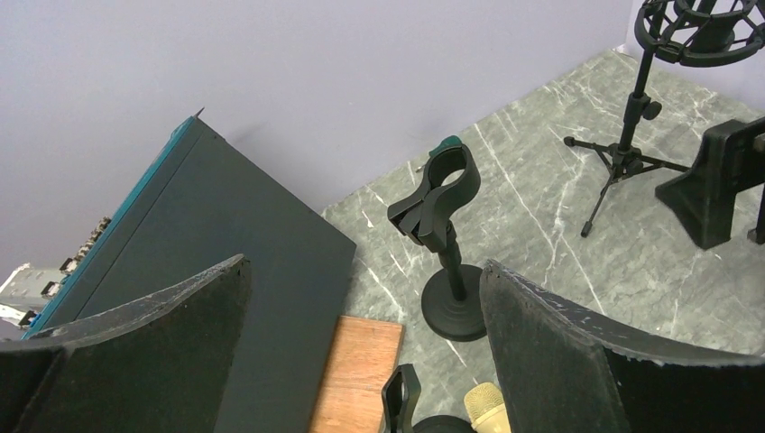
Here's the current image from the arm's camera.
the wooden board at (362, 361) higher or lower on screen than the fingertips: lower
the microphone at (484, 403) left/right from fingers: 11.4 cm right
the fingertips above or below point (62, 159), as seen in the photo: below
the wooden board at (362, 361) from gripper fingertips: 39.4 cm
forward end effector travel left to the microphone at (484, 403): 2.7 cm
